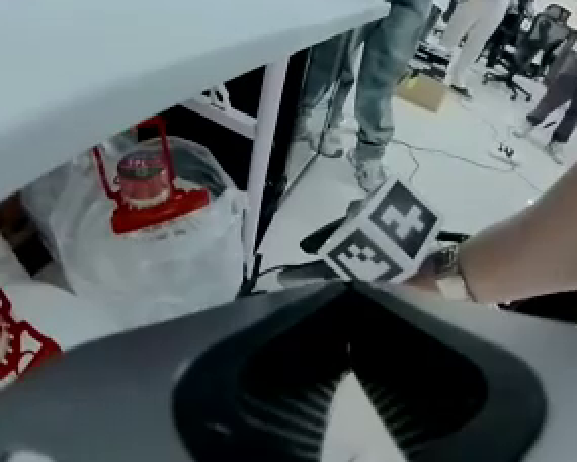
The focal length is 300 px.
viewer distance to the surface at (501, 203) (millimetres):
1340
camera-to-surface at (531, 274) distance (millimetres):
204
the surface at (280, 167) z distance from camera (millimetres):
841
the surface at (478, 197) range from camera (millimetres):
1338
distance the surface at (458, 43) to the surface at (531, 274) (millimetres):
2566
